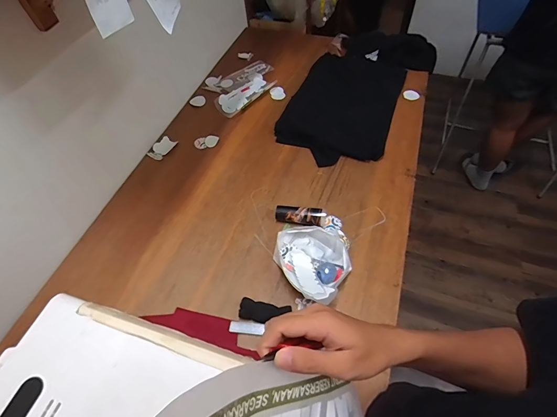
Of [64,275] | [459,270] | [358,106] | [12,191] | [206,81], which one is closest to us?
[12,191]

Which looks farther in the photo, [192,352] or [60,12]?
[60,12]

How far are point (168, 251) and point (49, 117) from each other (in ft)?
1.572

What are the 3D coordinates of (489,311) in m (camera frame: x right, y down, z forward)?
(1.008, 0.493, 1.534)

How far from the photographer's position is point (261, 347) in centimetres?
28.5

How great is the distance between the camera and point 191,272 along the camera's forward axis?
87.2cm

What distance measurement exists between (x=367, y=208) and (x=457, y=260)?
1.035m

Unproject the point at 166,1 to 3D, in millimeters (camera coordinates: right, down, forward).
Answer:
(-217, -400, 620)

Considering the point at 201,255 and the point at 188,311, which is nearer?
the point at 188,311

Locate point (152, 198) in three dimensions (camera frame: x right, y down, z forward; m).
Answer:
(-0.399, -0.031, 1.019)

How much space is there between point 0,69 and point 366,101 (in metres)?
1.089

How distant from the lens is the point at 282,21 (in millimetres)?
1535

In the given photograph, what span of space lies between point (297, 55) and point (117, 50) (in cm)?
72.6

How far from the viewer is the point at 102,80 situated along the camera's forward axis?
970mm

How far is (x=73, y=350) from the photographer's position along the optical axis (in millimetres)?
594

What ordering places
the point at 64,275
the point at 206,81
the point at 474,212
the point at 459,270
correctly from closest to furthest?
the point at 64,275, the point at 206,81, the point at 459,270, the point at 474,212

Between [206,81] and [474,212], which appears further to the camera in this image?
[474,212]

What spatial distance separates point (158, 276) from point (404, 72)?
1.208 metres

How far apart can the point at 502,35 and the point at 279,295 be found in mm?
1527

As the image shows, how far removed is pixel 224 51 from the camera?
1.449m

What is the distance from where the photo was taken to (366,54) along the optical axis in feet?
4.476

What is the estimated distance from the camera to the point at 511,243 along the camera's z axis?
176.0 centimetres

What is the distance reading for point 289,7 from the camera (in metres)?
1.461
